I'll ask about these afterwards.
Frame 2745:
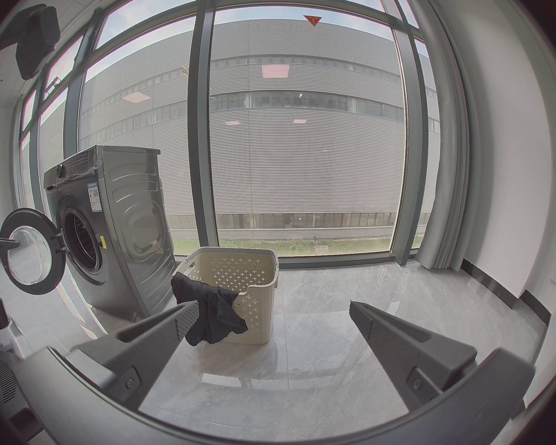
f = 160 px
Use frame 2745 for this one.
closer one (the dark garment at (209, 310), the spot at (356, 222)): The dark garment at (209, 310).
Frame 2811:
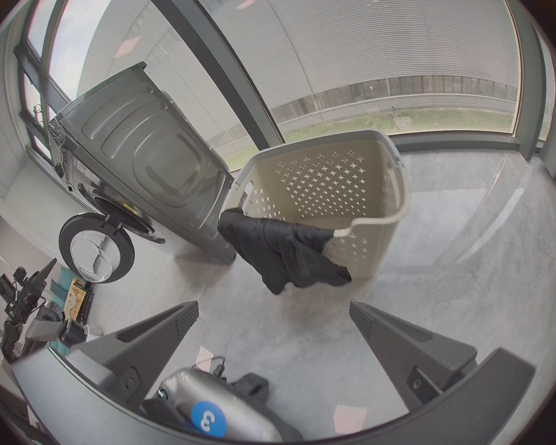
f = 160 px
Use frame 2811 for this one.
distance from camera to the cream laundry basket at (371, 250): 29.2 cm.
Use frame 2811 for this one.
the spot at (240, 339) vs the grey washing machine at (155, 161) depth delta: 10.5 cm.
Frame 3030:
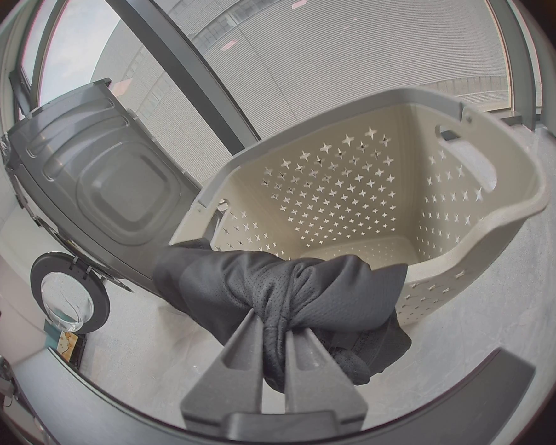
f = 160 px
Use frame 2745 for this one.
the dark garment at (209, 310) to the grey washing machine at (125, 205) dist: 53.9 cm.
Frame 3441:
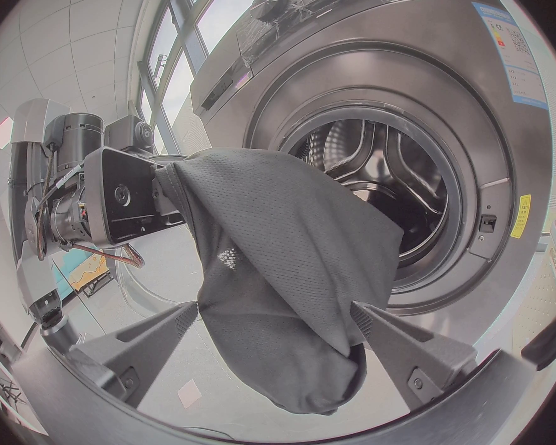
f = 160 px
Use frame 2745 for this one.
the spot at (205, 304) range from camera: 47.3 cm.
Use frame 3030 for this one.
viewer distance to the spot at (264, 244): 39.1 cm.
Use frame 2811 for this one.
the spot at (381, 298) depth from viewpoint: 42.3 cm.
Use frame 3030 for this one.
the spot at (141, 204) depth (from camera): 36.0 cm.
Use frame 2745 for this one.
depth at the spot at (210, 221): 104.8 cm.
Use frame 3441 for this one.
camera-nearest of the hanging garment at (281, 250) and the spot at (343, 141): The hanging garment at (281, 250).
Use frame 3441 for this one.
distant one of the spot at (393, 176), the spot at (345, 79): The spot at (393, 176).
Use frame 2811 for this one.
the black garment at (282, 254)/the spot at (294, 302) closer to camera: The black garment at (282, 254).
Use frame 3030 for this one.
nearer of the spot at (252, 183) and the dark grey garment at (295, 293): The dark grey garment at (295, 293).
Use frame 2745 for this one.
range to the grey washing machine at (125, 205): 50.7 cm.
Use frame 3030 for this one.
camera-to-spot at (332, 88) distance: 48.2 cm.
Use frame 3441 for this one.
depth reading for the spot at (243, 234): 8.2 cm.
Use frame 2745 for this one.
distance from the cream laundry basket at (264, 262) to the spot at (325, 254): 67.4 cm.
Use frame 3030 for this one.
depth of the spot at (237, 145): 56.5 cm.
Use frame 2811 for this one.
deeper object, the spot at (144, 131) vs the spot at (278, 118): The spot at (278, 118).
